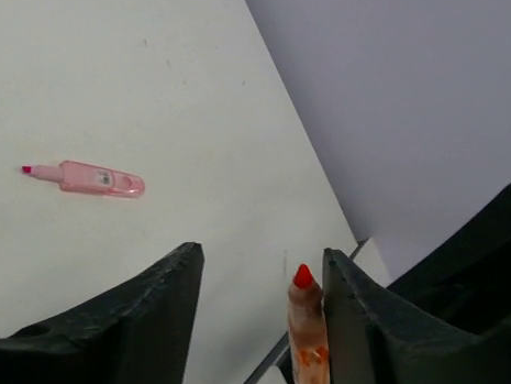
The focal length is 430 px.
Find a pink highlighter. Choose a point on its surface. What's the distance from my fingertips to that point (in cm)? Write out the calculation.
Where the fingertips would meet: pixel (259, 256), depth ~ 14.9 cm
Pink highlighter: pixel (91, 177), depth ~ 38.6 cm
Forward = object depth - fingertip depth = 38.6 - 14.9 = 23.7 cm
Right of the fingertips ~ -16.0 cm
Down from the fingertips ~ -4.3 cm
Straight-line distance = sqrt(forward**2 + right**2 + down**2) = sqrt(23.7**2 + (-16.0)**2 + (-4.3)**2) = 28.9 cm
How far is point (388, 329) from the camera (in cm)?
7.6
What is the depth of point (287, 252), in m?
0.613
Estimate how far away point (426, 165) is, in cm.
73.1
